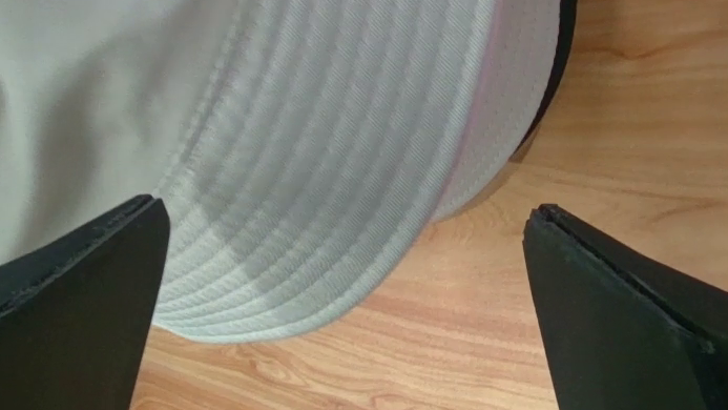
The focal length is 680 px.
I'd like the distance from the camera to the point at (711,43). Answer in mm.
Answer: 269 millimeters or so.
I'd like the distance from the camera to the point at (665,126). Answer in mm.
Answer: 280 millimeters or so.
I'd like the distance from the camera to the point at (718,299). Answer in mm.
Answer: 92 millimeters or so.
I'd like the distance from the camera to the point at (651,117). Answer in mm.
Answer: 284 millimeters or so.
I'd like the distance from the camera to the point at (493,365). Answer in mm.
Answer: 329 millimeters or so.
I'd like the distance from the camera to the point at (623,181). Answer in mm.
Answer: 291 millimeters or so.
